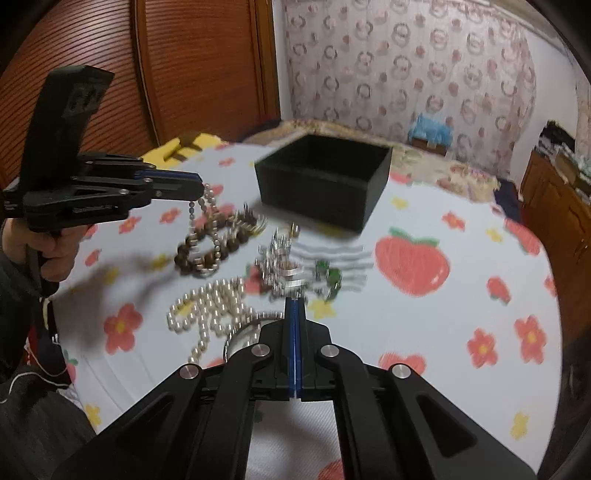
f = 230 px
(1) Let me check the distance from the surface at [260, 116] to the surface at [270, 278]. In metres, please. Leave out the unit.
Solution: 1.362
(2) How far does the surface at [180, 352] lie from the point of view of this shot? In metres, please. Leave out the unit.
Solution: 0.150
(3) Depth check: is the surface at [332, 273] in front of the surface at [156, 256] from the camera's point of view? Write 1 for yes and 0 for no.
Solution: 1
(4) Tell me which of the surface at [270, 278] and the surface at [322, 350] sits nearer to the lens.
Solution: surface at [322, 350]
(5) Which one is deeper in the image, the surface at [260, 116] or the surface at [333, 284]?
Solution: surface at [260, 116]
